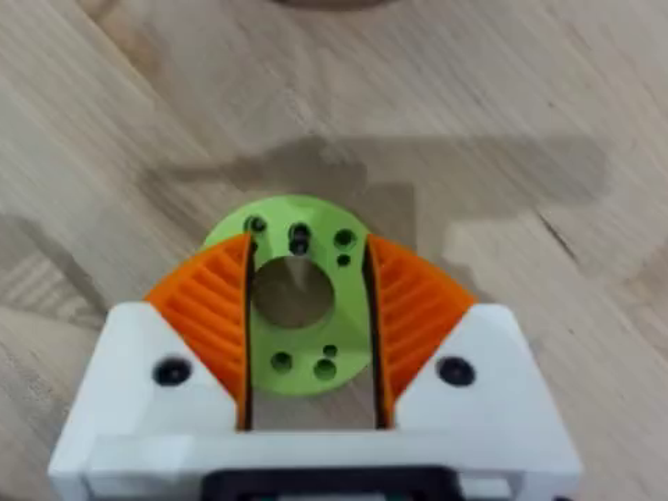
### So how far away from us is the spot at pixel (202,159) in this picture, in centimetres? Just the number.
22.6

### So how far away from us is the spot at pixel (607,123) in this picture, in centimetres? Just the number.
22.9

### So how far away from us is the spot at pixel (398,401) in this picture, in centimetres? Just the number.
12.7

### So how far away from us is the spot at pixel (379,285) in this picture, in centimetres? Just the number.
17.4

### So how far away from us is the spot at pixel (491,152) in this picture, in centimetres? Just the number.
22.9

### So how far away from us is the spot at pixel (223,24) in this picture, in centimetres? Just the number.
21.9

